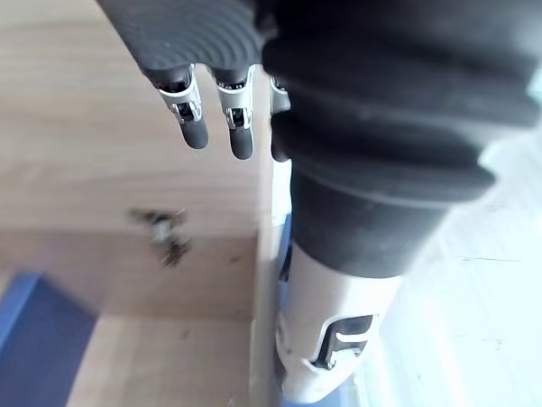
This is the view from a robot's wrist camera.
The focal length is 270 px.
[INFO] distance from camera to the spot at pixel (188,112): 6.7 in
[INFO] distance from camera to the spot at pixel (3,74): 7.3 in
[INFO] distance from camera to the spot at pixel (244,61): 2.8 in
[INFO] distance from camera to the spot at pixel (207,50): 2.6 in
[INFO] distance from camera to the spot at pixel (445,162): 1.9 in
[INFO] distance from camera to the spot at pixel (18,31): 6.6 in
